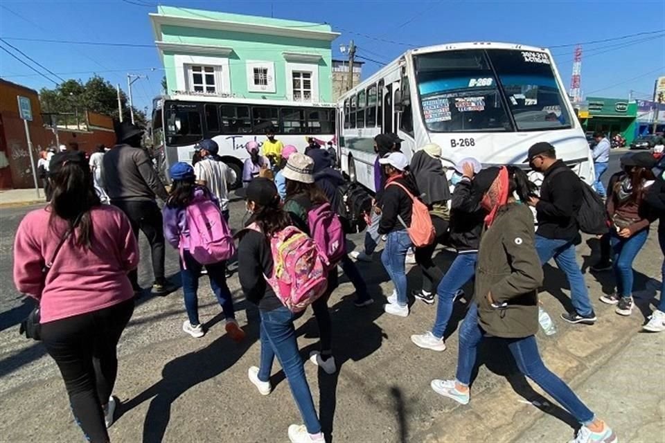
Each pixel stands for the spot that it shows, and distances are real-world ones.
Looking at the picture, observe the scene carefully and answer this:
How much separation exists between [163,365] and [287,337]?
1.48 m

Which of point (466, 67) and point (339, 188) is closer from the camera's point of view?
point (339, 188)

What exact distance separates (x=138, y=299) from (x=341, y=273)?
2435 millimetres

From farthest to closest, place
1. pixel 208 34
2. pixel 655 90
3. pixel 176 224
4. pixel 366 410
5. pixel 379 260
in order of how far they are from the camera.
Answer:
pixel 655 90 > pixel 208 34 > pixel 379 260 > pixel 176 224 > pixel 366 410

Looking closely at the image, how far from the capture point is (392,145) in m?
4.44

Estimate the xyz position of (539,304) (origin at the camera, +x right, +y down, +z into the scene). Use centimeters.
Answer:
(215, 87, 391)

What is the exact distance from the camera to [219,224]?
10.4 ft

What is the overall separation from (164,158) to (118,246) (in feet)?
36.5

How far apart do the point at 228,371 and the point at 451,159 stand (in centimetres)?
389

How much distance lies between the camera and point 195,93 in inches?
528

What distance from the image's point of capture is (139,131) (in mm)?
4102

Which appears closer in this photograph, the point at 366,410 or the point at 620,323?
the point at 366,410

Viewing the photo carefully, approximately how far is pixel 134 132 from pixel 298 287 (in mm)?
3136

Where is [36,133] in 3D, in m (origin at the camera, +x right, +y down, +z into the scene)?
(-13.02, -3.88, 16.56)

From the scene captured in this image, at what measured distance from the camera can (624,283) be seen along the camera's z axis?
144 inches

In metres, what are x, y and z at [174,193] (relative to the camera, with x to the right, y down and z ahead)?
(-1.33, -0.24, 3.18)

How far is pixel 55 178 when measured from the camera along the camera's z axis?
6.03 feet

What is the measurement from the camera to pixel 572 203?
10.2 ft

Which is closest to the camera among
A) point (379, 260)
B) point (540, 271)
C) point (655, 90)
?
point (540, 271)

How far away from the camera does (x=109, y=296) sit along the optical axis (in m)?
1.99

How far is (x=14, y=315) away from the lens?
13.0ft

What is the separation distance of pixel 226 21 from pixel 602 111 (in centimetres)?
3907

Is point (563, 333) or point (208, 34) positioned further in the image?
point (208, 34)
